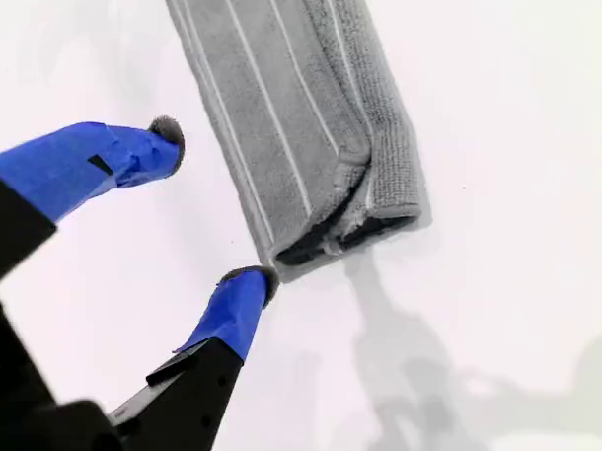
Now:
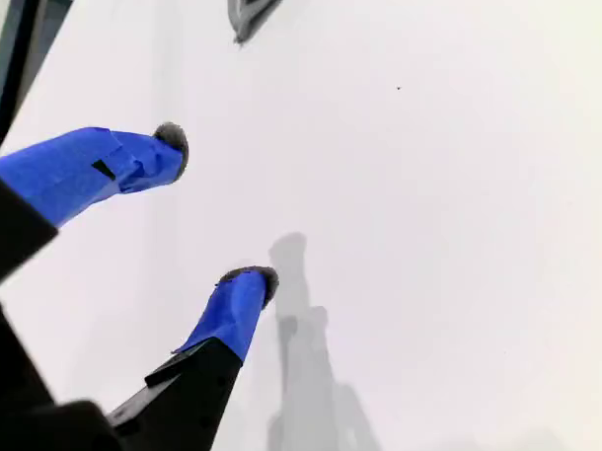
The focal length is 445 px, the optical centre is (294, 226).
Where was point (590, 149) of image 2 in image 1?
out of view
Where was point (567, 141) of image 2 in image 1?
out of view
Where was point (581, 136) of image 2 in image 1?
out of view
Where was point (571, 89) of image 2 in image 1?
out of view
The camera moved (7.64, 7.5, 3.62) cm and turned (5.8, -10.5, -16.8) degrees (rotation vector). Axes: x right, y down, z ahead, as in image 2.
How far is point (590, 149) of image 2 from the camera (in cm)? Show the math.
Match in image 1: out of view, so can't triangulate
Depth by eye: about 10.0 cm
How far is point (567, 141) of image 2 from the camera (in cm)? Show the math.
Match in image 1: out of view, so can't triangulate
Depth by eye: about 10.3 cm
